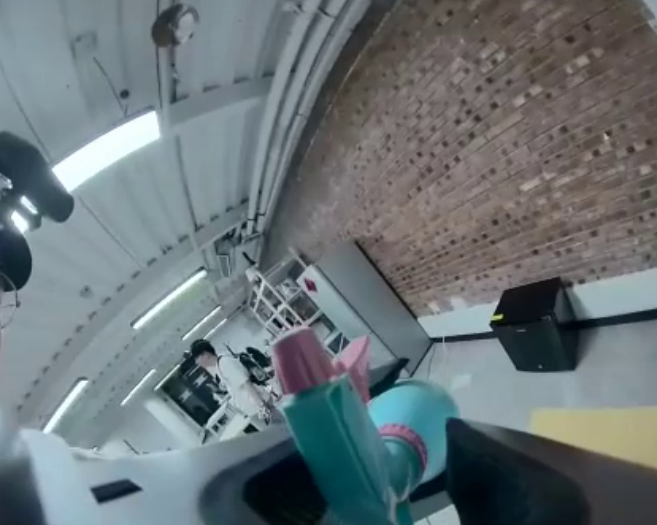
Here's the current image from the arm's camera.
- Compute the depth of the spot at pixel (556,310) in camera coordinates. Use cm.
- I'd say 92.4 cm.
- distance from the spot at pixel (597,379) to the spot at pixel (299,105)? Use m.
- Around 2.834 m, point to point.
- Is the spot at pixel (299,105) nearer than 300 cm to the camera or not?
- yes
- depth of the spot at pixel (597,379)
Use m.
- Roughly 0.696 m from the viewpoint.
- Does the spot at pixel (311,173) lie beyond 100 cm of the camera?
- yes
